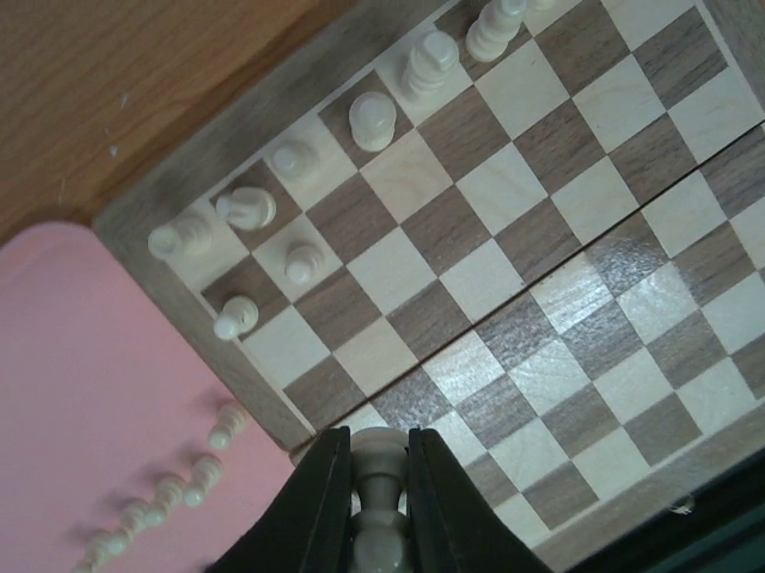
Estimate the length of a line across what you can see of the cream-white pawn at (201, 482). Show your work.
Actual size ≈ 2.7 cm
Edge pixels: (189, 506), (214, 457)
Size in the image = √((214 − 189)² + (506 − 457)²) = 55 px
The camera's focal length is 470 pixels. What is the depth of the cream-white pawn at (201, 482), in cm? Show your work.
Distance = focal length × actual size / size in the image = 470 × 2.7 / 55 = 23.1 cm
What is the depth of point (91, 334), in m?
0.24
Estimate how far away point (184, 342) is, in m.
0.24
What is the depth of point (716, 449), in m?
0.24
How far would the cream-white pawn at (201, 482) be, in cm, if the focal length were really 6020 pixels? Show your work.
Distance = focal length × actual size / size in the image = 6020 × 2.7 / 55 = 295.5 cm
